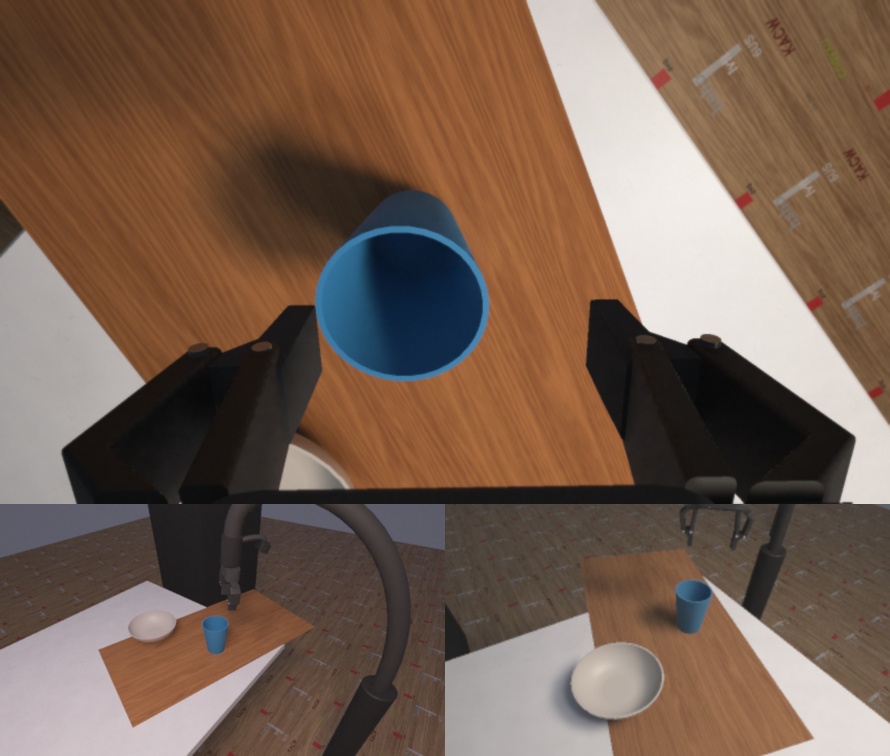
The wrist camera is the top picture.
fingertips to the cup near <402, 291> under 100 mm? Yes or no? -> no
